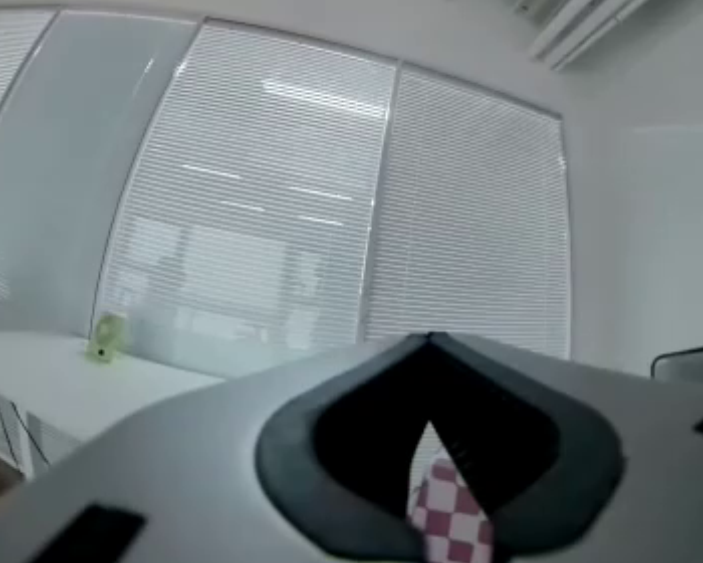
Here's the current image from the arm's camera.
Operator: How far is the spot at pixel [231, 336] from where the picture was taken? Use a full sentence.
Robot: The camera is separated from the spot at pixel [231, 336] by 1.18 m.
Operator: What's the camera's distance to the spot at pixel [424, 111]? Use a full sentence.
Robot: Judging by eye, the spot at pixel [424, 111] is 1.27 m from the camera.
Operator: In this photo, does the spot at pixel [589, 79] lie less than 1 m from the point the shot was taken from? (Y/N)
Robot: N
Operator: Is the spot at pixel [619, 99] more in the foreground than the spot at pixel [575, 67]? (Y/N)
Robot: Y
